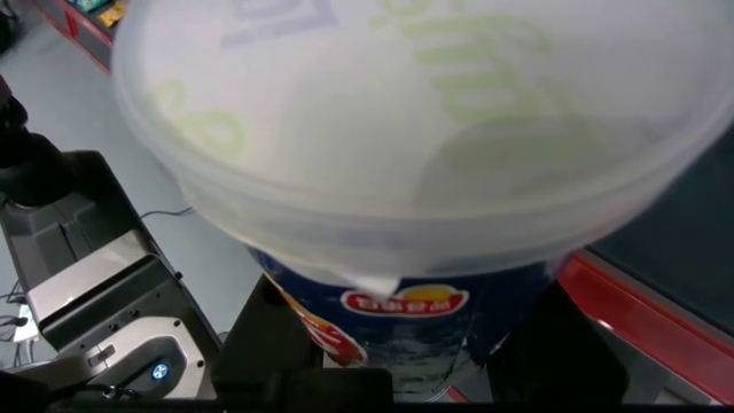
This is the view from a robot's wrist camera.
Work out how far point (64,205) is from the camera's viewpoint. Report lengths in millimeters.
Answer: 538 mm from the camera.
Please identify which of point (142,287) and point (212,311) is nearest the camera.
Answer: Closer: point (142,287)
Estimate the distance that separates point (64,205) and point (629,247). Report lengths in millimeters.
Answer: Somewhere around 668 mm.
